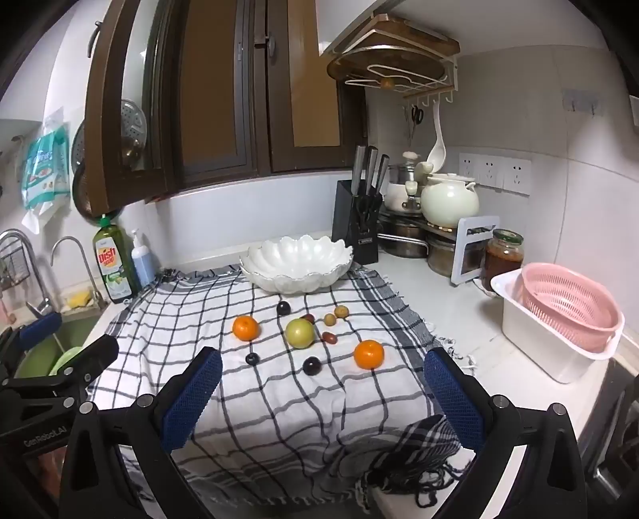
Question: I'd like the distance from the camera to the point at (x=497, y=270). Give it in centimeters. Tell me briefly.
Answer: Depth: 46.5 centimeters.

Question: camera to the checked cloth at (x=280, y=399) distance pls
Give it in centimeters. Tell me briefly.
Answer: Around 29.3 centimeters.

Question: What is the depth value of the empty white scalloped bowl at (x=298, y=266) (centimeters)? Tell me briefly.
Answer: 68.0 centimeters from the camera.

